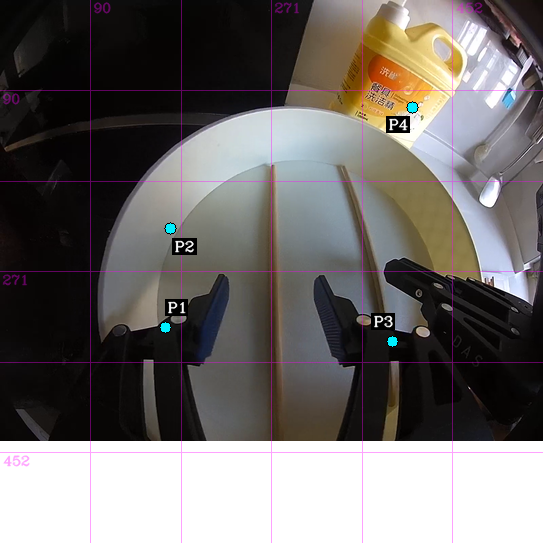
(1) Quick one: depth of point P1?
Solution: Close to 0.069 m.
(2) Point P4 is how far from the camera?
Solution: 0.176 m.
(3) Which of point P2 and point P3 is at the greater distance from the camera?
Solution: My answer is point P2.
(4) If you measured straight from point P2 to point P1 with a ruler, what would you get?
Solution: ~0.082 m
